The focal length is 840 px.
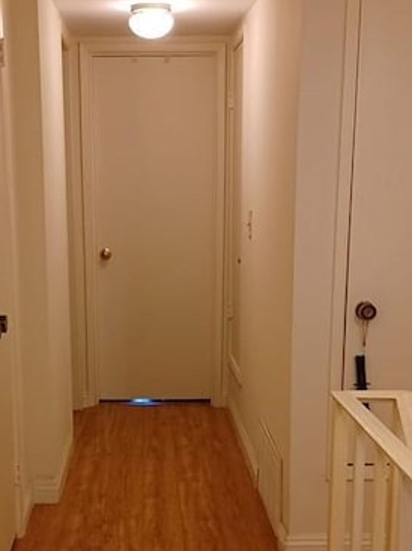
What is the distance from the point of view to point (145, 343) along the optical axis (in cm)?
545

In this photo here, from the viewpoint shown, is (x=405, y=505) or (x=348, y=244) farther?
(x=348, y=244)

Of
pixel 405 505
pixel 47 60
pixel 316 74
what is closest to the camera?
pixel 405 505

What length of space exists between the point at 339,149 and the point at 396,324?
67 cm

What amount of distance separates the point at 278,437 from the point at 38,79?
178 cm

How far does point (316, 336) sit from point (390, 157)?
2.23 ft

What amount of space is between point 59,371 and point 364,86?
1.93 meters

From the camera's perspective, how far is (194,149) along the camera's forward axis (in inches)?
209

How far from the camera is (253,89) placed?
4210mm

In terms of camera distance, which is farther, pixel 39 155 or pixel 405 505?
pixel 39 155

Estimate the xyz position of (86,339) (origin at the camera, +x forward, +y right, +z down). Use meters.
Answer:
(5.35, -0.77, 0.41)

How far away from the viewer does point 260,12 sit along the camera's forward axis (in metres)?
4.01

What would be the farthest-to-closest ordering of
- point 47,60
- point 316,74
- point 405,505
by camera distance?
point 47,60
point 316,74
point 405,505

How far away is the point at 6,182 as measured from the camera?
3.21m

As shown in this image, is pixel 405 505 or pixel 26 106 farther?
pixel 26 106

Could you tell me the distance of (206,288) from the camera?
543 centimetres

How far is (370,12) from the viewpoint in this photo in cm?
306

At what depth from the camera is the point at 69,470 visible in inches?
165

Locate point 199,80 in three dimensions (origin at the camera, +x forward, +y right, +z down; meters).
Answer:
(5.29, -0.05, -1.16)

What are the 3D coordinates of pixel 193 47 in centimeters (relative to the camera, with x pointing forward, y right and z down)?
(522, -9, -133)

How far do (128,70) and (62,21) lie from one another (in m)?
0.72

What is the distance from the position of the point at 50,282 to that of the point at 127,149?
1.72 metres

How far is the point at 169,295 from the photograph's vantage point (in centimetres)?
540
